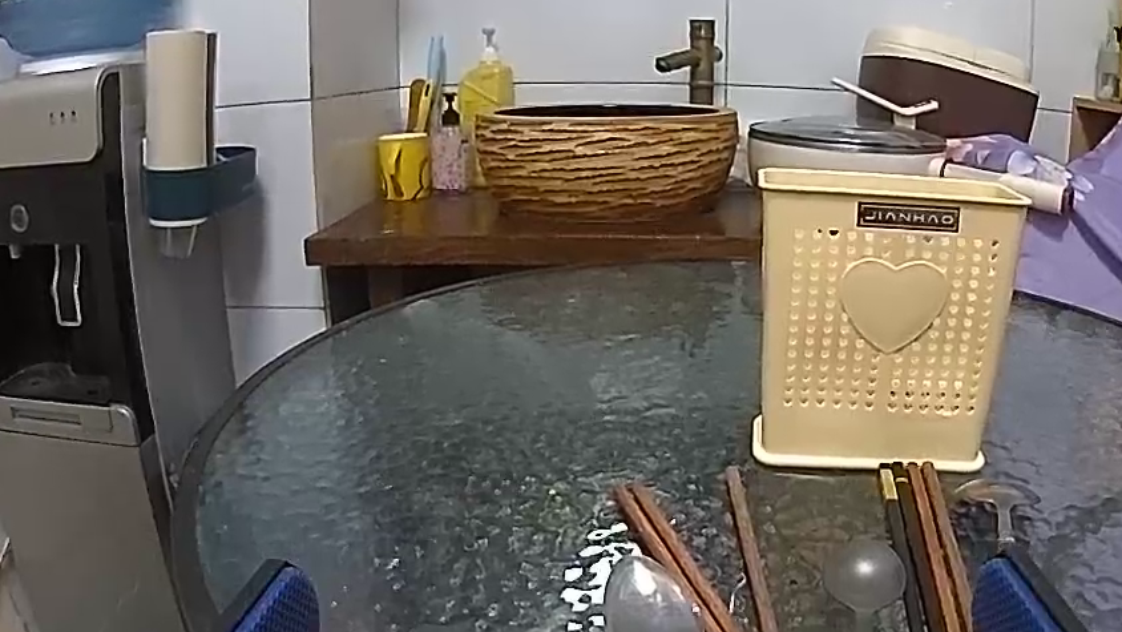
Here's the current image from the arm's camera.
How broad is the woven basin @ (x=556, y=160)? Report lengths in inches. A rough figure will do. 6
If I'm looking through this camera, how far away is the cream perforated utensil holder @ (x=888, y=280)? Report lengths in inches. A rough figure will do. 16
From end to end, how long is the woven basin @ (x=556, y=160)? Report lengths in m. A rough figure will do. 0.35
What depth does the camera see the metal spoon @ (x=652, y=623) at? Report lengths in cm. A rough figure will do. 30
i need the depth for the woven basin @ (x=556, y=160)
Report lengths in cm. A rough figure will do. 103
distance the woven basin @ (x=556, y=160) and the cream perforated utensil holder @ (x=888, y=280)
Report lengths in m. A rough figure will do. 0.70
